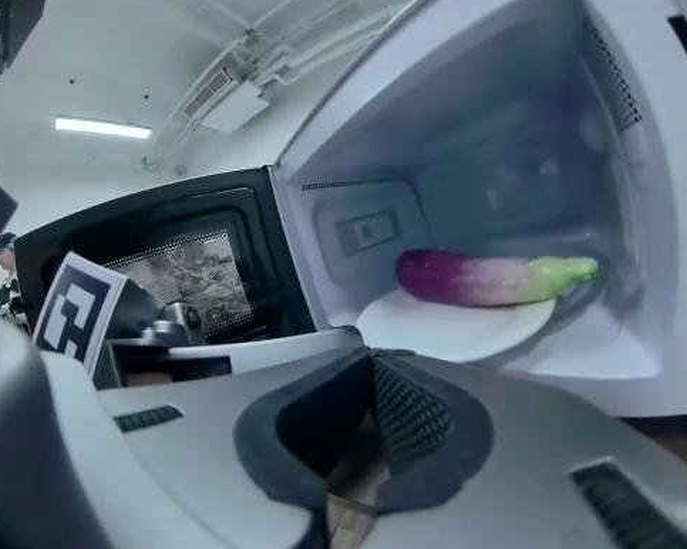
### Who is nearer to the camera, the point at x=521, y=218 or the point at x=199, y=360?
point at x=199, y=360

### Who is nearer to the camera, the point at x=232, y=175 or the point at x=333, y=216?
point at x=232, y=175

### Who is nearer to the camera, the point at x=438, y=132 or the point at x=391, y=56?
point at x=391, y=56

